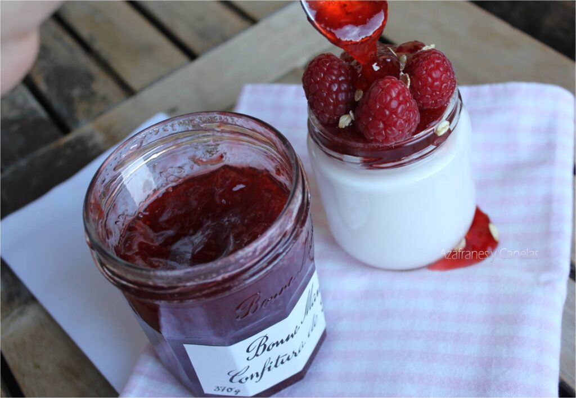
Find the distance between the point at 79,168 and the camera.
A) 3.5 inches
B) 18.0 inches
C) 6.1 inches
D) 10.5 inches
B

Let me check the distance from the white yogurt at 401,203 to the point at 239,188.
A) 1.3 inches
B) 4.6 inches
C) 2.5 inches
C

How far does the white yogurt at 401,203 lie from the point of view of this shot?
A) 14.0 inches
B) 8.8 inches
A

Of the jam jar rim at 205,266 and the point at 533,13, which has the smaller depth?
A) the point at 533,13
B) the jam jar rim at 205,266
B

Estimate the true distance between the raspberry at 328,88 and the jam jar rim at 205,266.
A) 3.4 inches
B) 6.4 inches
A

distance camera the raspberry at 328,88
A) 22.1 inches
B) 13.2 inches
B

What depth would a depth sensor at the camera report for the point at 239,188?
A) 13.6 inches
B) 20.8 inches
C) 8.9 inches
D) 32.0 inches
A

